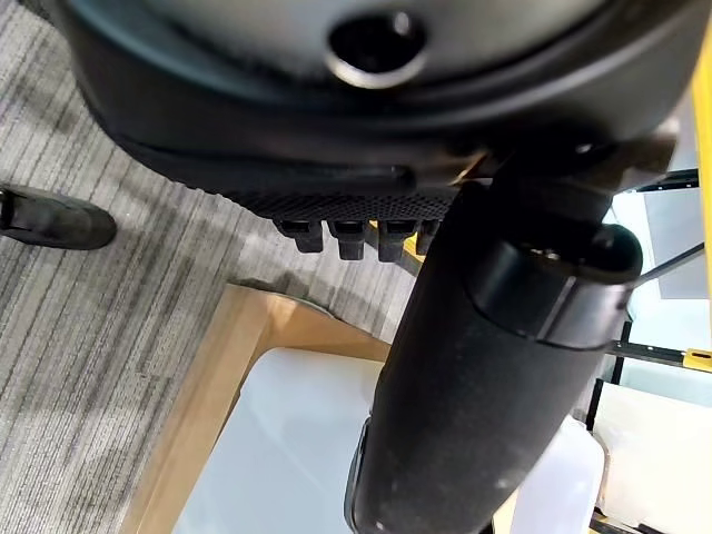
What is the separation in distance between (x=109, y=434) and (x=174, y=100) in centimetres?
58.7

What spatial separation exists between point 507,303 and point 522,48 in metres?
0.041

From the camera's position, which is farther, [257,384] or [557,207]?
[257,384]

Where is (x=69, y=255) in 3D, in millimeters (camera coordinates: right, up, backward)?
(-389, 36, -427)

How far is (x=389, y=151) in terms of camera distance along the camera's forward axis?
0.180 feet

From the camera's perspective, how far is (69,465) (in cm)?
44.3

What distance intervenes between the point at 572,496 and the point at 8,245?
0.791 metres

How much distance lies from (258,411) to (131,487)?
0.284m

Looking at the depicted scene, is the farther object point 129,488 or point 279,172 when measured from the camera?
point 129,488

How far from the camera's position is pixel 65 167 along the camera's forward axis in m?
0.418

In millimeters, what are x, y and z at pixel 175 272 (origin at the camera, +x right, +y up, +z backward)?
(-292, 17, -493)

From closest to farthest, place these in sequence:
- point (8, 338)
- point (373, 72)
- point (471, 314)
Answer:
point (373, 72)
point (471, 314)
point (8, 338)

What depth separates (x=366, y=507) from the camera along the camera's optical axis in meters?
0.101

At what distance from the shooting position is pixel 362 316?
0.750 metres

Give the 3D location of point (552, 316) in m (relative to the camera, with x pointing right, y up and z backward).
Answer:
(0.033, -0.006, -0.063)

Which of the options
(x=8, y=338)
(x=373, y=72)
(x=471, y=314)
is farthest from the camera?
(x=8, y=338)

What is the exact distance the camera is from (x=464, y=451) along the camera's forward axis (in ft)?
0.268

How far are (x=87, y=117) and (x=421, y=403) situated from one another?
1.849ft

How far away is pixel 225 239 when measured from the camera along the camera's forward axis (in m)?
0.534

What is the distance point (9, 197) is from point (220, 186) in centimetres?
48.8

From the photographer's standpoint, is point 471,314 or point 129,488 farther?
point 129,488

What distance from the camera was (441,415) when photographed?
0.080 metres

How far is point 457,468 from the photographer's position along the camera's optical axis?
84 millimetres
